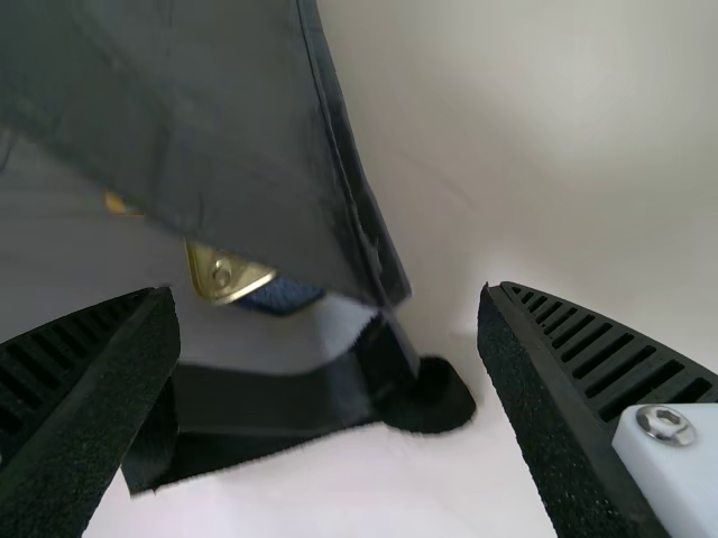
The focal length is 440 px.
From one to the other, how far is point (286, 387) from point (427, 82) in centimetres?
16.6

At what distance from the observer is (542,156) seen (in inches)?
7.57

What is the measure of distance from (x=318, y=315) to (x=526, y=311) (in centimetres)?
13.5

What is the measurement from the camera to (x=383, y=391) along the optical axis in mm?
185

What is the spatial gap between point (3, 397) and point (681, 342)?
194 millimetres

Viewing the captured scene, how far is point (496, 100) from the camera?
207mm

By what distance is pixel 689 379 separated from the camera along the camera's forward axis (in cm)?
7.2

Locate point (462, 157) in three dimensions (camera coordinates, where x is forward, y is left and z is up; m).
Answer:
(0.209, -0.049, 0.053)

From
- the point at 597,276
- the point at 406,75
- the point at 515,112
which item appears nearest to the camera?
the point at 597,276

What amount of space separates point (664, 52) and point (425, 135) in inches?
4.07

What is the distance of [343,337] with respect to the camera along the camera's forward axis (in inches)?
8.33

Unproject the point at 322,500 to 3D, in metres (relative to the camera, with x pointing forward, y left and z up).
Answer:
(0.204, 0.017, -0.108)

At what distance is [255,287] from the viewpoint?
187mm

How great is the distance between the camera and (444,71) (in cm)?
22.2

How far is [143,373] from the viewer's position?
0.10 m

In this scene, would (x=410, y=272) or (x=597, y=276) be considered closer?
(x=597, y=276)

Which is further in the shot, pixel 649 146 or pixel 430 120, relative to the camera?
pixel 430 120

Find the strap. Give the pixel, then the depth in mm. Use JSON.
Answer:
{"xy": [268, 399], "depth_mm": 189}
